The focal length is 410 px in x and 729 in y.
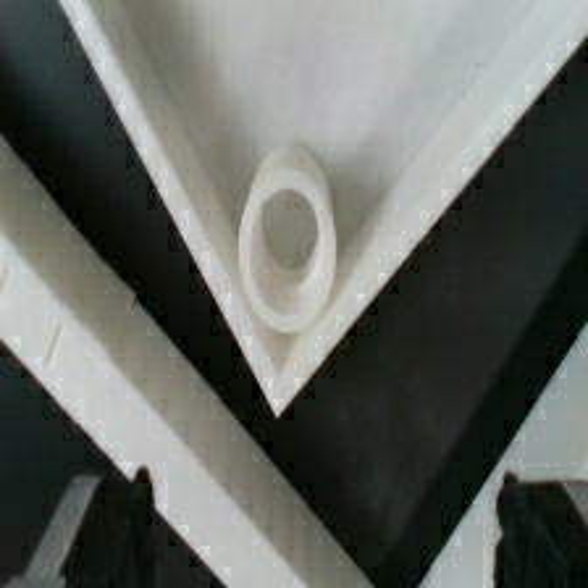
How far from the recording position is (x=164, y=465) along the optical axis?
154 mm

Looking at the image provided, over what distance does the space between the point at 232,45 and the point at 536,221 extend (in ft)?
0.403

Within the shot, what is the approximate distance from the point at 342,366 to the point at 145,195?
0.089m

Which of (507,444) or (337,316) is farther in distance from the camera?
(507,444)

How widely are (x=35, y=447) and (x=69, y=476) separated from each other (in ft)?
0.053

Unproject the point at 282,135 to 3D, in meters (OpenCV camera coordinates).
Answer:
(-0.006, -0.033, 0.156)

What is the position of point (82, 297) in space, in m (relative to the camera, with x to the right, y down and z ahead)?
(-0.078, 0.002, 0.150)

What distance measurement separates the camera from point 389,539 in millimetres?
194

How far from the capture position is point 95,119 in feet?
0.512

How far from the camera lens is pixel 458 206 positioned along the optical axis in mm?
162

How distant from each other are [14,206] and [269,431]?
0.108m

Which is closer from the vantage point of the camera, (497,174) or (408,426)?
(497,174)

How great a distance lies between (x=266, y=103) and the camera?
15.4cm

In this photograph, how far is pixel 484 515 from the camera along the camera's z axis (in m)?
0.179

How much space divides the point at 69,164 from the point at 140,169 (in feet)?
0.088

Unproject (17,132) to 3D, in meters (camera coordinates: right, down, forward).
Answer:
(-0.106, -0.033, 0.157)

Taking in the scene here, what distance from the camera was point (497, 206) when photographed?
0.162m

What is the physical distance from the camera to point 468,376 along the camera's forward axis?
0.579ft

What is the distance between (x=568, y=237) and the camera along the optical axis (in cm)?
16.4

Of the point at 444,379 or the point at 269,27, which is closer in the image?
the point at 269,27

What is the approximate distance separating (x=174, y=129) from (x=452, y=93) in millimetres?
101
